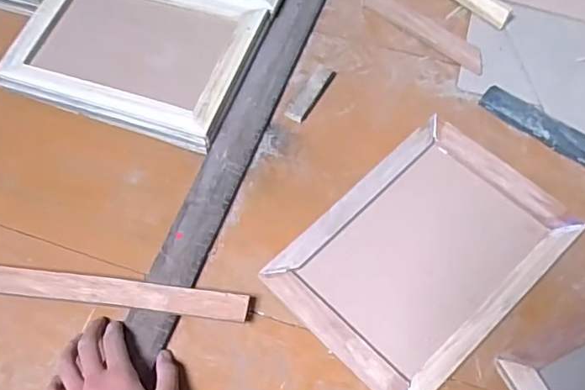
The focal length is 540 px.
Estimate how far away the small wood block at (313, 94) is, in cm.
69.0
